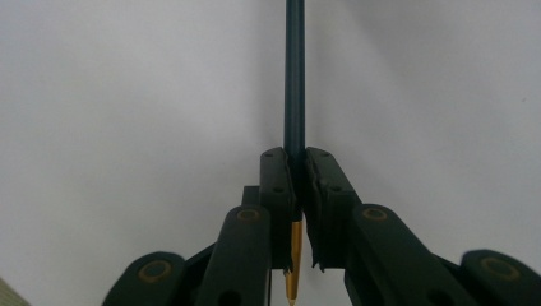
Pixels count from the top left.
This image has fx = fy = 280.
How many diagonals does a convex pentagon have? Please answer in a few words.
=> Five diagonals
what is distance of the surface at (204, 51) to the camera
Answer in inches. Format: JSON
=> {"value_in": 4.6}
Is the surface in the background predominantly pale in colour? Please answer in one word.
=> Yes
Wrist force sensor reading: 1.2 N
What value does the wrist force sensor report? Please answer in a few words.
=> 1.2 N
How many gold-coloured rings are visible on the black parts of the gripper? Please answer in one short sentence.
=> There are four gold-coloured rings visible.
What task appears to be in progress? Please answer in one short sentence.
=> The gripper appears to be grasping a slim, pointed object resembling a pencil.
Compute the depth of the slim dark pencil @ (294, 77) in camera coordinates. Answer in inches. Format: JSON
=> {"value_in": 3.4}
